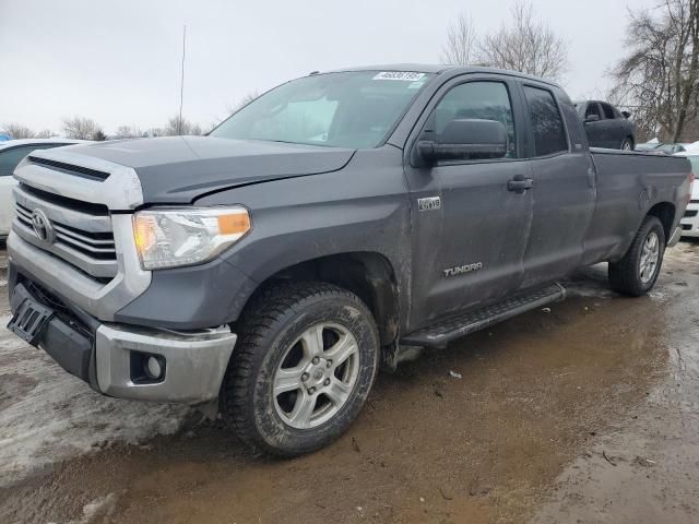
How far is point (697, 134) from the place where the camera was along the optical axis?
3331 centimetres

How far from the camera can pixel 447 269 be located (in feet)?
10.3

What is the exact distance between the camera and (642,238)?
5195mm

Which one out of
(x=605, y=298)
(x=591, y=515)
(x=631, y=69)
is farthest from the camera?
(x=631, y=69)

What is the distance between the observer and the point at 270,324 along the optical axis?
7.86 feet

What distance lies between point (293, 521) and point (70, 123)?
35.3 meters

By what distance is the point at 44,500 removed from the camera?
91.4 inches

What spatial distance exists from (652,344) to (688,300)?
1572 mm

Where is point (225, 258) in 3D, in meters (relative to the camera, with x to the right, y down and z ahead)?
(-0.48, -0.01, 2.19)

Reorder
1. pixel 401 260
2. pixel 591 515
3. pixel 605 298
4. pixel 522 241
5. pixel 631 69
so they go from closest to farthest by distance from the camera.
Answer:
pixel 591 515 → pixel 401 260 → pixel 522 241 → pixel 605 298 → pixel 631 69

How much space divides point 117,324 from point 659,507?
2.35m

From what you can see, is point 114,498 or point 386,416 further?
point 386,416

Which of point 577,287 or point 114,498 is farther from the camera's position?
point 577,287

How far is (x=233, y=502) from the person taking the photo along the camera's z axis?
2.36 m

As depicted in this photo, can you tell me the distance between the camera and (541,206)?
3.71 meters

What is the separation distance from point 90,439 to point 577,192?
3.46 metres

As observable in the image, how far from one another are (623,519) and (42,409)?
2847 mm

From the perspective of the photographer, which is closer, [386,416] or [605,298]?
[386,416]

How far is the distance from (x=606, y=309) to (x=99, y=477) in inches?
174

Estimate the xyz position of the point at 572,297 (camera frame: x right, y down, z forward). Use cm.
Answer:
(220, 35, 558)

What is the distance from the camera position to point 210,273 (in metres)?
2.17

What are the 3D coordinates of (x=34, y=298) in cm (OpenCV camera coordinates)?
(-148, 17, 265)

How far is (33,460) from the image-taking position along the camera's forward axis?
257 cm
